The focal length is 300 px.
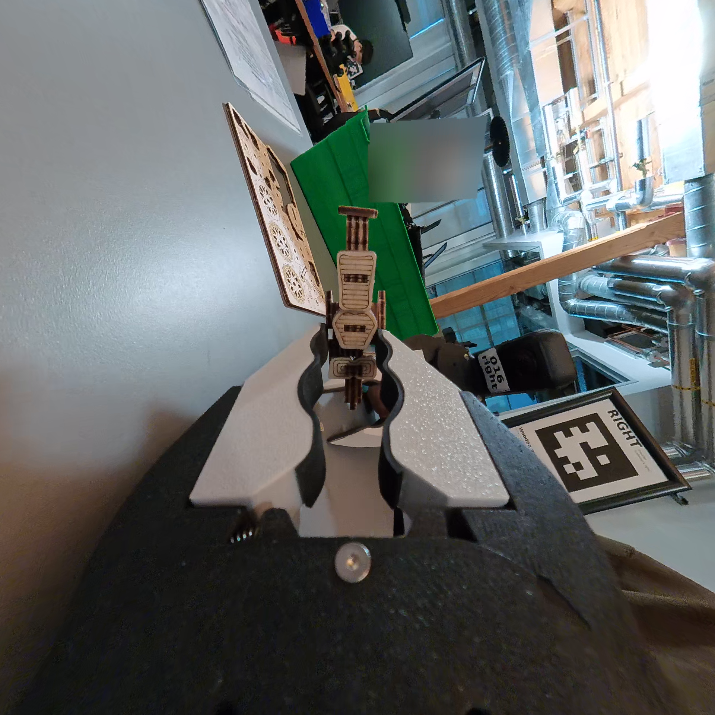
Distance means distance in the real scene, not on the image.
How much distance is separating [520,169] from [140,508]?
5658 millimetres

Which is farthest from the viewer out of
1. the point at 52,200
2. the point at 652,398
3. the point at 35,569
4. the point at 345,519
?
the point at 652,398

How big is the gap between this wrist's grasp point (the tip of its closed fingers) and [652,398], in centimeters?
359.7

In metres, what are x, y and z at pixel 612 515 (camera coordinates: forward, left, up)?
(2.512, -2.132, -1.321)

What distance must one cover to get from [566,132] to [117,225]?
5104 mm

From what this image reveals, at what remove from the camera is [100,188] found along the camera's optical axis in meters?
0.11

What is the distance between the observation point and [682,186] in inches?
83.94

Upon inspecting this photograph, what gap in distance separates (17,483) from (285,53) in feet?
10.78

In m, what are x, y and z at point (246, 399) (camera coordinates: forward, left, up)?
(0.090, 0.033, -0.013)

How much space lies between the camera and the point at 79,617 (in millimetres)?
47

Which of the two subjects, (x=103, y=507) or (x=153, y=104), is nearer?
(x=103, y=507)

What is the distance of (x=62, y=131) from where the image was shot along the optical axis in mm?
100

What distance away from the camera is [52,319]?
0.08 m

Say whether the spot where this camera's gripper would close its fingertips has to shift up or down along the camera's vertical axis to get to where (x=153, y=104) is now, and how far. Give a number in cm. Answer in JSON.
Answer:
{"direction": "up", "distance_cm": 11.2}

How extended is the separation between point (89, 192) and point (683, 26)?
3040 millimetres

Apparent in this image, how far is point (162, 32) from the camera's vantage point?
0.587 ft

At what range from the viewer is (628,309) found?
2964 millimetres

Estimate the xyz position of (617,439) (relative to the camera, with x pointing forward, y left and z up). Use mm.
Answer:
(706, -611, -192)

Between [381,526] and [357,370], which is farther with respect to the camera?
[381,526]

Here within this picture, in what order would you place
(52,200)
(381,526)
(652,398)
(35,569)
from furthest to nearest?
(652,398), (381,526), (52,200), (35,569)

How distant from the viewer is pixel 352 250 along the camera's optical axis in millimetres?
124

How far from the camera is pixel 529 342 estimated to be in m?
0.23

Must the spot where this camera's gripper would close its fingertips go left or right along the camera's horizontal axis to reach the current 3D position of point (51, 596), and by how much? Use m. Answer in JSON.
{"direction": "left", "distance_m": 0.066}

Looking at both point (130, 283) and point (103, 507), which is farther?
point (130, 283)

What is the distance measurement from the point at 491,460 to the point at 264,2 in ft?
10.90

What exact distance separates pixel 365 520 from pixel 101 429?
0.663 feet

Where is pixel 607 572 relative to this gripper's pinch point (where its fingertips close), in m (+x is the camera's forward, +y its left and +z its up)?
(-0.100, -0.044, -0.052)
